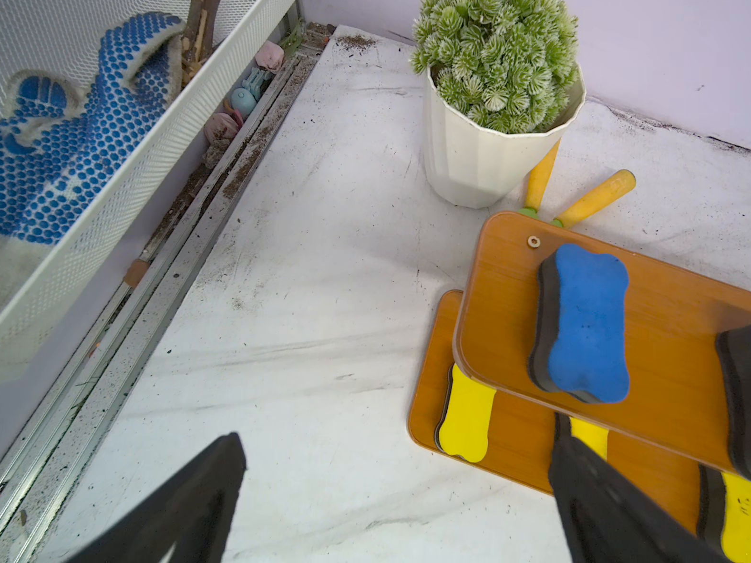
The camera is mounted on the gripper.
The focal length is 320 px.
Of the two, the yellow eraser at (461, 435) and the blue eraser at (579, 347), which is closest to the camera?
blue eraser
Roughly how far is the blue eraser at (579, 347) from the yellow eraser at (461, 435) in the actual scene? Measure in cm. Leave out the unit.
14.3
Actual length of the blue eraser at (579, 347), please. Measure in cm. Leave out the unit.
6.8
